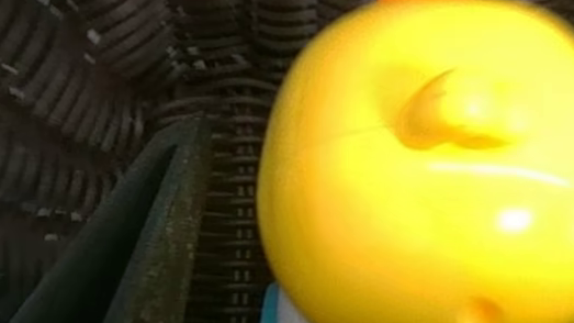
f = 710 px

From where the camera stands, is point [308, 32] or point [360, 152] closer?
Pretty sure it's point [360, 152].

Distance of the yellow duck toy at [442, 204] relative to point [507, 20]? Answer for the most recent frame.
Estimated: 25 millimeters.

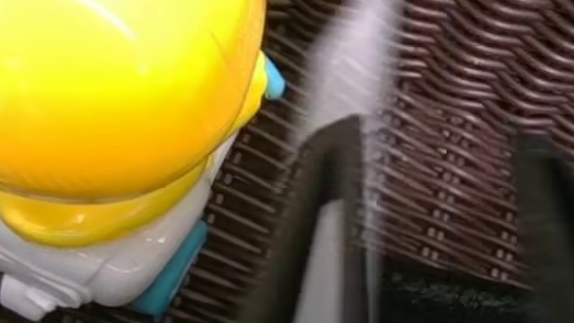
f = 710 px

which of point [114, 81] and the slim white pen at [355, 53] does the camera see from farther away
It's the slim white pen at [355, 53].

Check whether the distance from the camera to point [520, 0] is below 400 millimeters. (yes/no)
yes

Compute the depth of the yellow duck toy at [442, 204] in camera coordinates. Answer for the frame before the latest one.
Looks like 73 millimeters.

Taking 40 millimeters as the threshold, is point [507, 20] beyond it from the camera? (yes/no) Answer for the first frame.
yes

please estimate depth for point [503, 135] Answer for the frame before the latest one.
70 millimeters from the camera.

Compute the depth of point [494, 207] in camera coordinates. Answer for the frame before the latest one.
Looks like 72 millimeters.

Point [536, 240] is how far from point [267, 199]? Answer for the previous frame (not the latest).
Approximately 34 millimeters.

